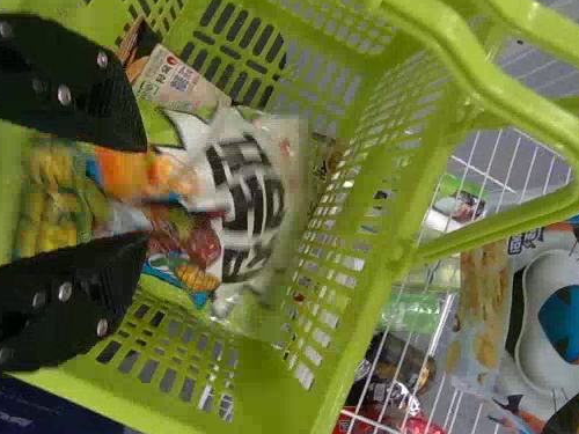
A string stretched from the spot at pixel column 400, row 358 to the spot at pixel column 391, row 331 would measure 4 centimetres.
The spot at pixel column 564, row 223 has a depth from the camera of 37 centimetres.
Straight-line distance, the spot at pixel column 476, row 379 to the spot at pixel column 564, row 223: 15 centimetres.
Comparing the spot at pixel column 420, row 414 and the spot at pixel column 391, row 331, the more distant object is the spot at pixel column 391, row 331.
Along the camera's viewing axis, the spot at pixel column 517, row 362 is 36 centimetres out.
